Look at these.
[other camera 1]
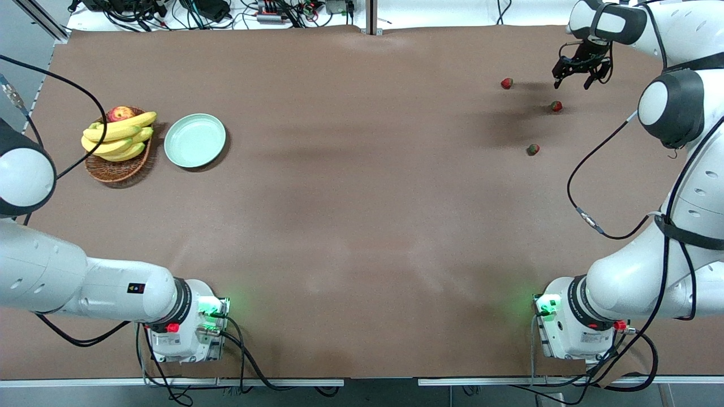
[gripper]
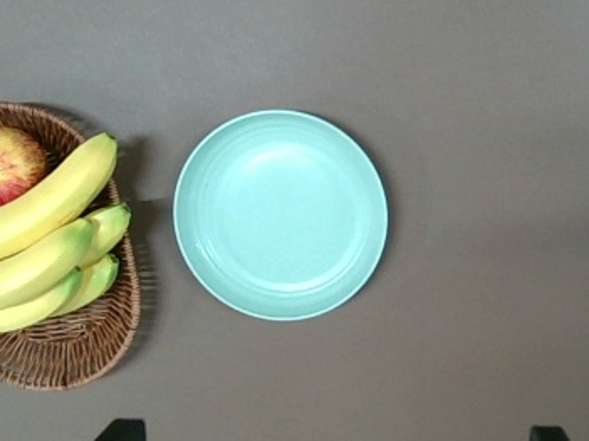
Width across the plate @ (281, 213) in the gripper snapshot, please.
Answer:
19.9cm wide.
